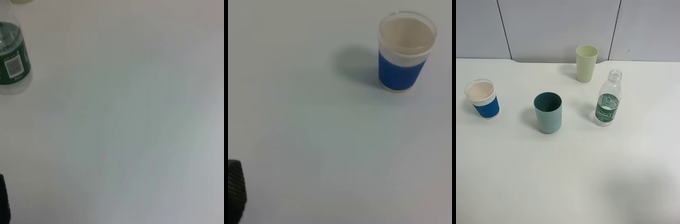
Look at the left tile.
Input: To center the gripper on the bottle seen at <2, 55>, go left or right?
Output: Left
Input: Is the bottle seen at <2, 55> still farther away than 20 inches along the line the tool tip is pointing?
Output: No
